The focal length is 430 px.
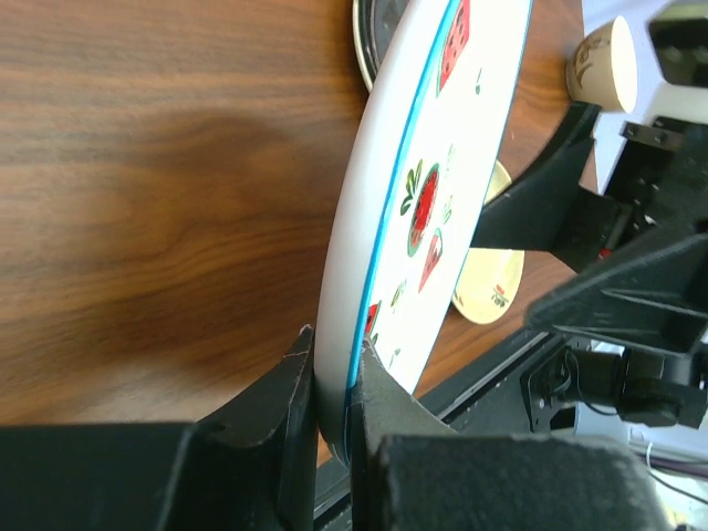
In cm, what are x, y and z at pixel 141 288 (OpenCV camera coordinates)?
(-10.2, 0.9, 19.8)

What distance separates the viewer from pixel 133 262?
19.6 centimetres

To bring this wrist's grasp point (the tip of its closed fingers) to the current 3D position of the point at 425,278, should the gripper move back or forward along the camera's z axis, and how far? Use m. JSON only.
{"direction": "forward", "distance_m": 0.090}

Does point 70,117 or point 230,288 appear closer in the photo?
point 70,117

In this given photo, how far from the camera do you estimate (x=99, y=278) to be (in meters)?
0.186

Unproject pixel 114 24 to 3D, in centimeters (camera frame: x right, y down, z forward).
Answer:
(-11.1, -10.9, 19.1)

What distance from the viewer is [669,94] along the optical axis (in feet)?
0.775

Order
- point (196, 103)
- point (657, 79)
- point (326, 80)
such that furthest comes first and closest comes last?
1. point (657, 79)
2. point (326, 80)
3. point (196, 103)

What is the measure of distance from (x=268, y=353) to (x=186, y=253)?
0.072 meters

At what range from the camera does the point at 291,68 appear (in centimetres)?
25.9

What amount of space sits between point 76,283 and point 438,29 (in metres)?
0.172

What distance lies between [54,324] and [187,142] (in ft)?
0.335

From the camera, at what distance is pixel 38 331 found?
6.70 inches

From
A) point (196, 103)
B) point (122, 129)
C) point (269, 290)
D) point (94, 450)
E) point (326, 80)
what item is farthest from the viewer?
point (326, 80)

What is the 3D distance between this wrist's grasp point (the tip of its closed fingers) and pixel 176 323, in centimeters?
10.2

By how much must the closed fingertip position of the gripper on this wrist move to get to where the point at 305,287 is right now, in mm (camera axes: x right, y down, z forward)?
(-26, -13, 116)

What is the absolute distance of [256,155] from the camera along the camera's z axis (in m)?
0.241

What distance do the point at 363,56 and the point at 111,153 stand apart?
0.541 feet

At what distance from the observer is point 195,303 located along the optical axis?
21.6 centimetres

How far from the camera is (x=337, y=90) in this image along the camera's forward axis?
286mm

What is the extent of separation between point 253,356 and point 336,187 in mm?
120

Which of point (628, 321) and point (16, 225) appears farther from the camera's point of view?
point (628, 321)

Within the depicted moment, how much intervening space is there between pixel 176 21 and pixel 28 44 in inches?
2.62

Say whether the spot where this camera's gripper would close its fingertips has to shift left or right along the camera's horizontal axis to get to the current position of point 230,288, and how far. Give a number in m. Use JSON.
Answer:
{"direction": "left", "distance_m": 0.061}

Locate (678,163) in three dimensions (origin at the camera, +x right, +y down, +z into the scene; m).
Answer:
(0.161, -0.054, 0.217)

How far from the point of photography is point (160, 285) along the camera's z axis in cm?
20.4

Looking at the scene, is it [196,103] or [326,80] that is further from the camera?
[326,80]
